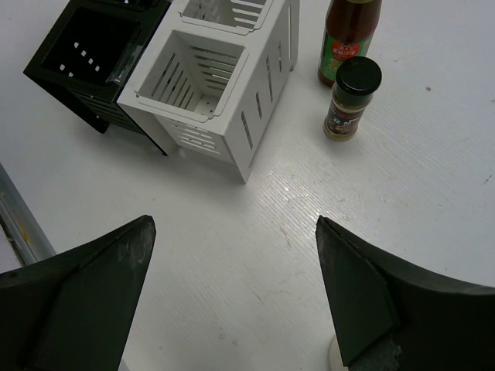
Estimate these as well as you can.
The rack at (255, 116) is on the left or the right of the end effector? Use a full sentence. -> For alignment with the rack at (255, 116), the direction of travel is right.
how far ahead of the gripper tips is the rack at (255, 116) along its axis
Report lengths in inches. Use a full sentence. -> Measured along the approach axis, the fingertips are short of the rack at (255, 116) by 6.8 in.
